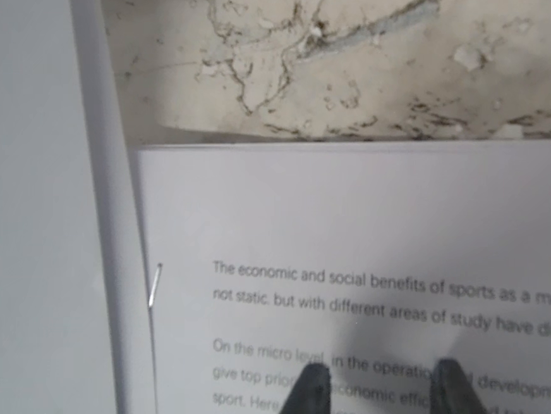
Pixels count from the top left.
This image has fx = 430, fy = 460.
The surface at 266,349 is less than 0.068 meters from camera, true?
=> Nope
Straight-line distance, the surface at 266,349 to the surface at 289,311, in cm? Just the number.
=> 1.1
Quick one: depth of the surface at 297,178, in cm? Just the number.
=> 10.4
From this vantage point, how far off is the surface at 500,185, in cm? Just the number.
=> 8.2
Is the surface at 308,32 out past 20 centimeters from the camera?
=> Nope
